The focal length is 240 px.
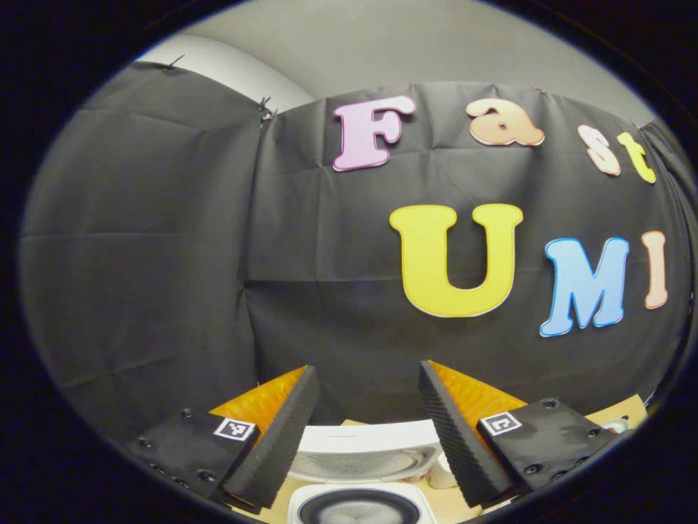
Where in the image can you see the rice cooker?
(363, 466)

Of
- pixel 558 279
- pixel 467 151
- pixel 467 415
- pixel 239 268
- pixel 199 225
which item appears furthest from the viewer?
pixel 239 268

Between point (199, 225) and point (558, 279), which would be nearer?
point (558, 279)

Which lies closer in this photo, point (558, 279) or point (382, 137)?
point (558, 279)

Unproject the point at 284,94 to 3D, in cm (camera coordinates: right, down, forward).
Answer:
(-67.7, -188.5, 167.5)

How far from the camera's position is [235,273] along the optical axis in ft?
2.443

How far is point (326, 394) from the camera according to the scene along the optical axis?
0.653 m

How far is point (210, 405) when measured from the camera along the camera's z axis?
1.720 feet

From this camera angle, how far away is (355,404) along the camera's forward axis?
620mm

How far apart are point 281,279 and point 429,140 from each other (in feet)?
2.271

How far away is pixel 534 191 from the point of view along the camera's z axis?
0.473 meters

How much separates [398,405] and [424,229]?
59.6 centimetres

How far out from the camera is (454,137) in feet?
1.865

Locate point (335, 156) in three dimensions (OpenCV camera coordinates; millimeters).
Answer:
(-50, -402, 712)

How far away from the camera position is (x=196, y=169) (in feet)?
1.942

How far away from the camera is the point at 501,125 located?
0.505 meters

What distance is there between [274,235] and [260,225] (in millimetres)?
80

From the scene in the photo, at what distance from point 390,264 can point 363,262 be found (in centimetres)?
7.7
